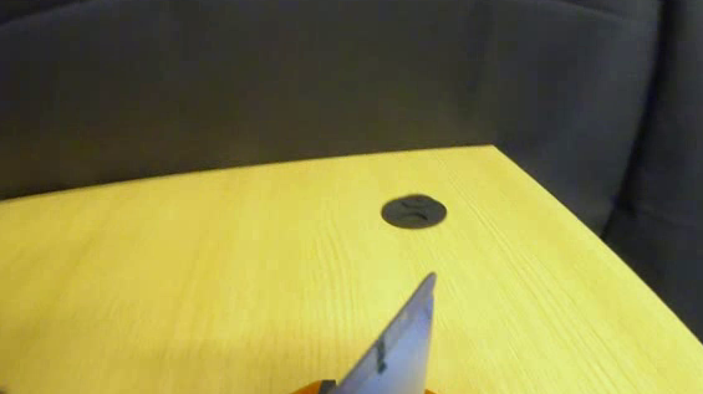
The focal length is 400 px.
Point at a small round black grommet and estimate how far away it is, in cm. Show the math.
Location: (416, 211)
Opposite edges: (381, 211), (446, 211)
Size in pixels = 446 - 381 = 65 px
Real size ~ 5.6 cm
Distance = focal length * real size / size in pixels = 400 * 5.6 / 65 = 34.5 cm
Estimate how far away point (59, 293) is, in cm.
25.0
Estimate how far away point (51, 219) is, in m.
0.350
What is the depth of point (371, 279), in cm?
26.7
